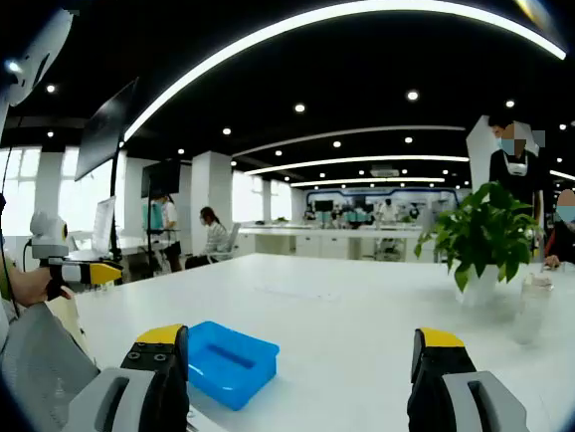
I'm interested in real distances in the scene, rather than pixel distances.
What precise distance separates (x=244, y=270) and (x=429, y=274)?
0.85 meters

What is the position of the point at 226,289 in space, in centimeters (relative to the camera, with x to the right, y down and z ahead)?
(-22.0, 25.6, 69.1)

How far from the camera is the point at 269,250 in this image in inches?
140.40

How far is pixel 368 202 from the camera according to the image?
5.04 meters

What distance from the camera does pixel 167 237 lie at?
6.890ft

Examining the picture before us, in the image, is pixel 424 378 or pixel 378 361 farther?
pixel 378 361

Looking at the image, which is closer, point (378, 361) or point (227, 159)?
point (378, 361)

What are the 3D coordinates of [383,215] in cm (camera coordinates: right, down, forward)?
(225.0, -3.2, 457.3)

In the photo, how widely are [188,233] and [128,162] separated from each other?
2102 mm

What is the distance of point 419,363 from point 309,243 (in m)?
2.85

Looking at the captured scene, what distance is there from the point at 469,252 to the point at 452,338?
1.332 feet

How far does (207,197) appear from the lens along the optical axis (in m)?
4.01

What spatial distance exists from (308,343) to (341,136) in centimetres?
419.2

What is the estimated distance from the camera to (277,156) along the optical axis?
506.3cm

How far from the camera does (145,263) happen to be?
209.4 centimetres

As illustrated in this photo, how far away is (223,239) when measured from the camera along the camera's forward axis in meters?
2.47

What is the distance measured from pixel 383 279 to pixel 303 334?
0.49 m

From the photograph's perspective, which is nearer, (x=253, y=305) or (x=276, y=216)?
(x=253, y=305)

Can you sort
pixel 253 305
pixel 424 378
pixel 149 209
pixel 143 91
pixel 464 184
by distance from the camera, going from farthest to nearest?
pixel 464 184
pixel 143 91
pixel 149 209
pixel 253 305
pixel 424 378

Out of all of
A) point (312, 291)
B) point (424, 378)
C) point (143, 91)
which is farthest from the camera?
point (143, 91)

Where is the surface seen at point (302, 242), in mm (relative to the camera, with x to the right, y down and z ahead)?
(219, 376, 2967)

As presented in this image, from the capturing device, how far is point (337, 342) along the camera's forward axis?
1.151 ft

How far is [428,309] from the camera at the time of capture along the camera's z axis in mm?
431
